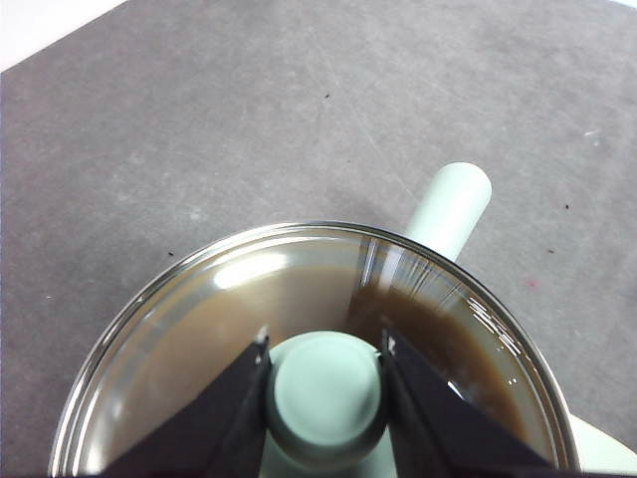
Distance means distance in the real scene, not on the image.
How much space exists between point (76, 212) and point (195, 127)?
0.128m

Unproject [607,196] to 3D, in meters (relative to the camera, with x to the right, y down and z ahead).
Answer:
(0.242, -0.037, 0.391)

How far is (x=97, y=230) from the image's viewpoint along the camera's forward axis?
35.3 centimetres

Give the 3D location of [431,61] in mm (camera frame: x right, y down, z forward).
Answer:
(115, -194, 494)

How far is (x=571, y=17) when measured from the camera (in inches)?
21.75

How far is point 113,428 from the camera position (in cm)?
13.8

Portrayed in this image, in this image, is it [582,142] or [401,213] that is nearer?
[401,213]

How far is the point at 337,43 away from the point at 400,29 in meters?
0.080

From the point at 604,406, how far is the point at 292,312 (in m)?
0.236

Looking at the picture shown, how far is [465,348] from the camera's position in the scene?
165 millimetres

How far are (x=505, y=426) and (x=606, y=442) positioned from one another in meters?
0.117

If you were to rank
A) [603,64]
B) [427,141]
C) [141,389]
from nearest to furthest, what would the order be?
[141,389]
[427,141]
[603,64]

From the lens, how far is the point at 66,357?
0.296 metres

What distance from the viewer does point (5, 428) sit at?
27.1cm

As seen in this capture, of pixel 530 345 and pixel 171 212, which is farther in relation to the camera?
pixel 171 212

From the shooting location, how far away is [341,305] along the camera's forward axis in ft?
0.595

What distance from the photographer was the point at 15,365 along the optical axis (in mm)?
292
